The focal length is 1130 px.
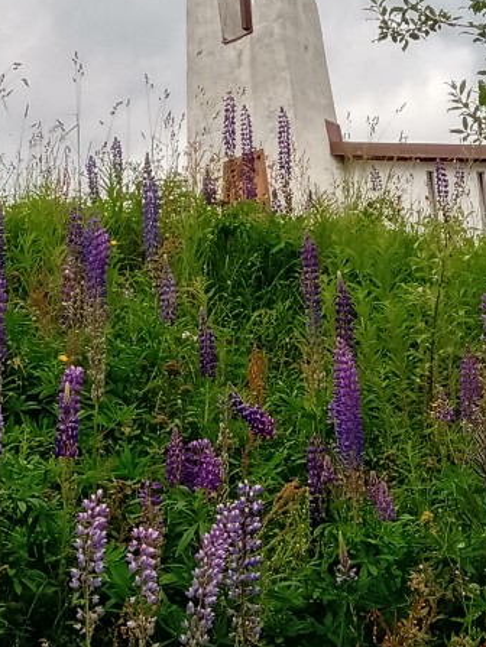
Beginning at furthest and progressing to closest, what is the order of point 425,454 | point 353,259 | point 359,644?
point 353,259 > point 425,454 > point 359,644

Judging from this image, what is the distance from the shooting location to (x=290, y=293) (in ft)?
21.0

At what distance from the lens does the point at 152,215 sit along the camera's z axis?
6172mm

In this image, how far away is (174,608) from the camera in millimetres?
3262

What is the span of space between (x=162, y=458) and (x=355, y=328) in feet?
4.86

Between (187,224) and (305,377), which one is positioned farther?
(187,224)

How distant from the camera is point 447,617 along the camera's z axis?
11.7 ft

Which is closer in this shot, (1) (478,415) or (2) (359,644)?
(2) (359,644)

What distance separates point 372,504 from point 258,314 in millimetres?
2054

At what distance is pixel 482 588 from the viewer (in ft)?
11.7

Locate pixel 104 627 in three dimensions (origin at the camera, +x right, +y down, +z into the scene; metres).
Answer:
(-0.42, 0.92, 3.38)

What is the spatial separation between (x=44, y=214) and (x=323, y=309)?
207cm

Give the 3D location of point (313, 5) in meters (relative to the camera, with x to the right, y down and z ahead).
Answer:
(0.79, -3.57, 12.63)

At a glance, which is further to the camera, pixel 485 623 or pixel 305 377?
pixel 305 377

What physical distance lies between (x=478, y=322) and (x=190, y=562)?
2.85 meters

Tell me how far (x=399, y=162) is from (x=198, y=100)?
2.36 metres

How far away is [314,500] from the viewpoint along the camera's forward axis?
3.88m

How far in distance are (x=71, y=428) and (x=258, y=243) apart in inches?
130

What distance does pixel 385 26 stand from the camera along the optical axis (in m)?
6.11

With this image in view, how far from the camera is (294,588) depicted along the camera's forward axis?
349 cm

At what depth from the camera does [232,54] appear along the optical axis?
12.3 metres

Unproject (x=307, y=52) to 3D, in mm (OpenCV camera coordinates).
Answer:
(699, -2941, 12232)

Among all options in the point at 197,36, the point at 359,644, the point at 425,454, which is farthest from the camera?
the point at 197,36
